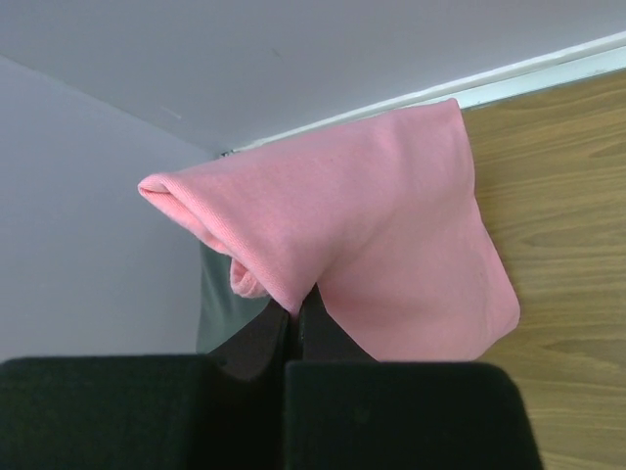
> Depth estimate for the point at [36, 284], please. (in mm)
370 millimetres.
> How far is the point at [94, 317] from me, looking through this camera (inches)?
16.3 inches.
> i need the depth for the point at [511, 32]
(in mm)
341 millimetres.
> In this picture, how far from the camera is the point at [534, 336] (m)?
0.333 metres.
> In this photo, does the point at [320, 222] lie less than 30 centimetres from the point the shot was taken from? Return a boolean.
True
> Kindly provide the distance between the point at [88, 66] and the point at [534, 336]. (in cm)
49.7 centimetres.
